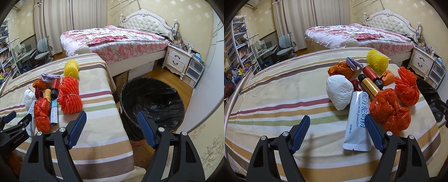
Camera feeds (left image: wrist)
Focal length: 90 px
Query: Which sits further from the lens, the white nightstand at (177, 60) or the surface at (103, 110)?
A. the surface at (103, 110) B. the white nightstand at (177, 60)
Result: B
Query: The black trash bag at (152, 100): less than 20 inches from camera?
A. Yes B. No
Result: A
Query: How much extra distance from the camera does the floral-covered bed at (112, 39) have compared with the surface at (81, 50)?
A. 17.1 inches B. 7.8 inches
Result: B
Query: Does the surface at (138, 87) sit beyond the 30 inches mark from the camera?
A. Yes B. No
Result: B
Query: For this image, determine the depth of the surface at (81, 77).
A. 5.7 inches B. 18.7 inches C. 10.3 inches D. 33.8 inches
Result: C
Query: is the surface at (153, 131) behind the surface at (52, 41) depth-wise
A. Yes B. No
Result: B
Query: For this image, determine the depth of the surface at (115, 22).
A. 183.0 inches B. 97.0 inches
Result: B
